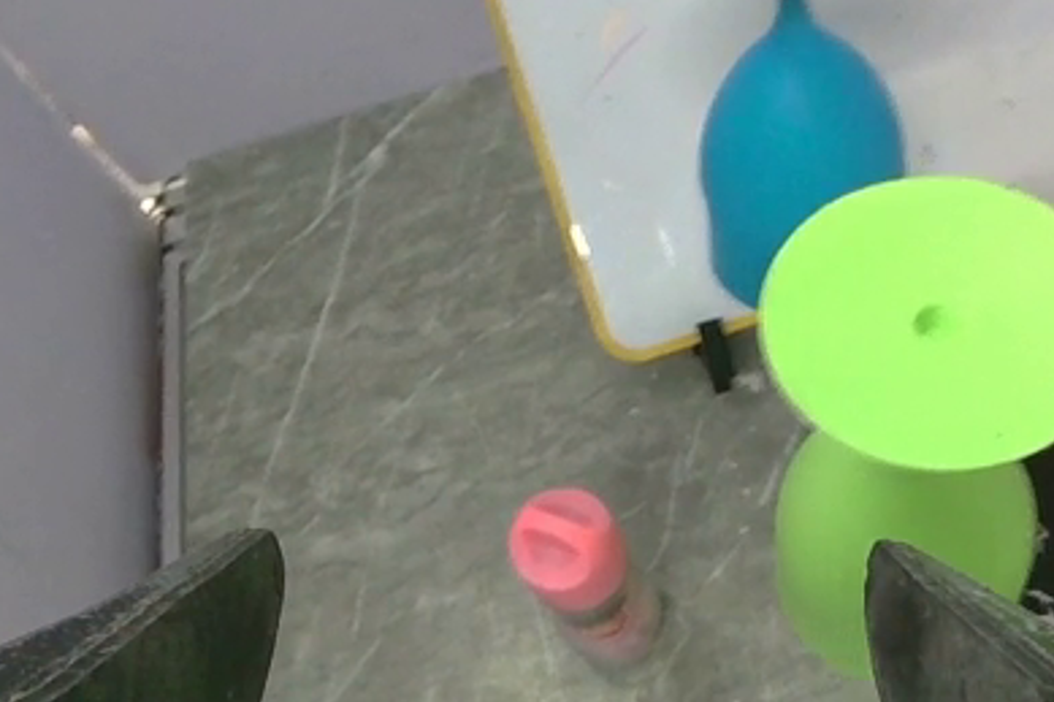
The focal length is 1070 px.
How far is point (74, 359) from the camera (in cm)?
59.3
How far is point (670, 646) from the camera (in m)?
0.51
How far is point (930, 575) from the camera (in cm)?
13.2
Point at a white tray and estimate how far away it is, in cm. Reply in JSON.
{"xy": [1001, 39], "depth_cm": 52.2}
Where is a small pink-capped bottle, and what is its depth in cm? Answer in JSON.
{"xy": [567, 543], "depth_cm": 39.6}
